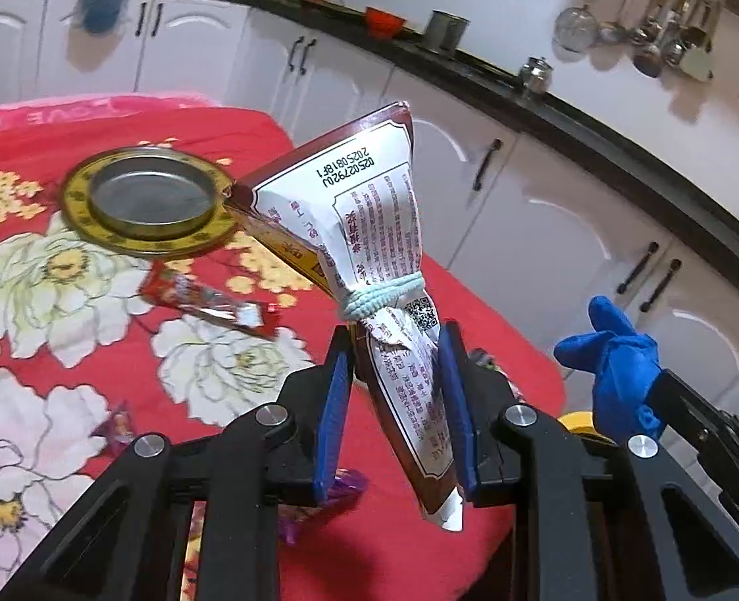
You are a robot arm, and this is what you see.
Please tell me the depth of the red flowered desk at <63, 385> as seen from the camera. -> The red flowered desk at <63, 385> sits about 19.7 centimeters away.
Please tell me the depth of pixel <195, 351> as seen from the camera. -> Pixel <195, 351> sits about 26.4 centimeters away.
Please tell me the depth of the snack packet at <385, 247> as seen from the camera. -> The snack packet at <385, 247> sits about 10.7 centimeters away.
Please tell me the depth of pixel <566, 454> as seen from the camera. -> Pixel <566, 454> sits about 6.6 centimeters away.
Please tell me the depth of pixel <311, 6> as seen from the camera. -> Pixel <311, 6> sits about 110.8 centimeters away.
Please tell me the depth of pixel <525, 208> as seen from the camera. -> Pixel <525, 208> sits about 79.5 centimeters away.
